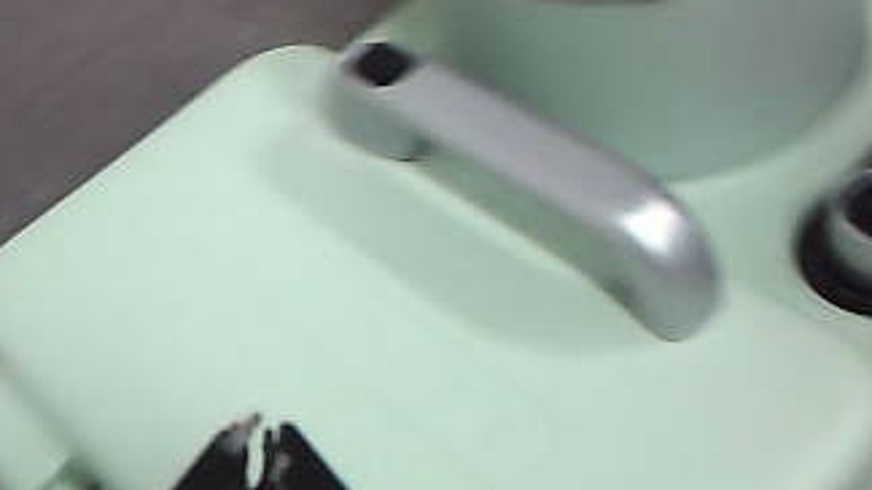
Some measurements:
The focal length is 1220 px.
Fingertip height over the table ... 27 cm.
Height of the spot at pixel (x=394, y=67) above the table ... 12 cm.
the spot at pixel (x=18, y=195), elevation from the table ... 0 cm.
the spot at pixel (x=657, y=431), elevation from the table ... 9 cm.
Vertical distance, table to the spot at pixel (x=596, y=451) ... 9 cm.
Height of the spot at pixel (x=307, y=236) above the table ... 9 cm.
